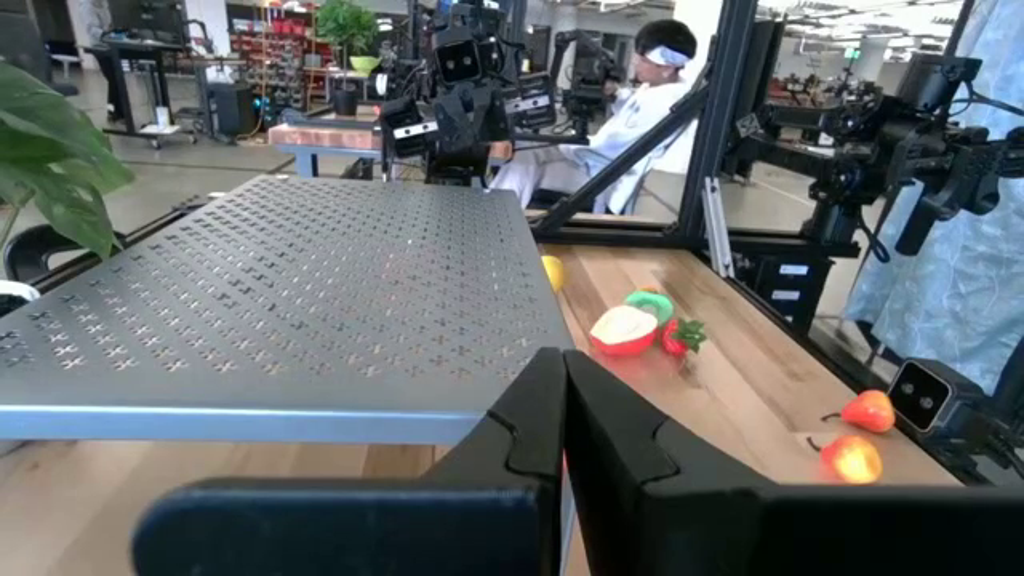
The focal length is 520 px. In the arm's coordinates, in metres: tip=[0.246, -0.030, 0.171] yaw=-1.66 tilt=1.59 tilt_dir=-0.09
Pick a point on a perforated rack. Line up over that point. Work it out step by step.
Perforated rack: pixel (332, 312)
Where the gripper would land: below the picture
Offset right in the picture ≈ -0.090 m
Offset up in the picture ≈ 0.118 m
Picture right, in the arm's axes = (cos(yaw), sin(yaw)) = (cos(-1.66), sin(-1.66)) = (-0.089, -0.996)
Picture up, in the arm's axes = (-sin(yaw), cos(yaw)) = (0.996, -0.089)
Move = offset right · picture right + offset up · picture up = -0.090 · (-0.089, -0.996) + 0.118 · (0.996, -0.089) = (0.126, 0.079) m
New position = tip + move = (0.246, -0.030) + (0.126, 0.079) = (0.372, 0.049) m
Length of the move = √(0.126² + 0.079²) = 0.149 m
Lined up before the move (within 0.02 m)? 0.149 ≥ 0.02, so no
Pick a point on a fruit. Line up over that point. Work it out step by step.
Fruit: pixel (624, 330)
Where the gripper would land: below the picture
Offset right in the picture ≈ 0.104 m
Offset up in the picture ≈ 0.361 m
Picture right, in the arm's axes = (cos(yaw), sin(yaw)) = (cos(-1.66), sin(-1.66)) = (-0.089, -0.996)
Picture up, in the arm's axes = (-sin(yaw), cos(yaw)) = (0.996, -0.089)
Move = offset right · picture right + offset up · picture up = 0.104 · (-0.089, -0.996) + 0.361 · (0.996, -0.089) = (0.350, -0.136) m
New position = tip + move = (0.246, -0.030) + (0.350, -0.136) = (0.596, -0.166) m
Length of the move = √(0.350² + (-0.136)²) = 0.375 m
Lined up before the move (within 0.02 m)? 0.375 ≥ 0.02, so no
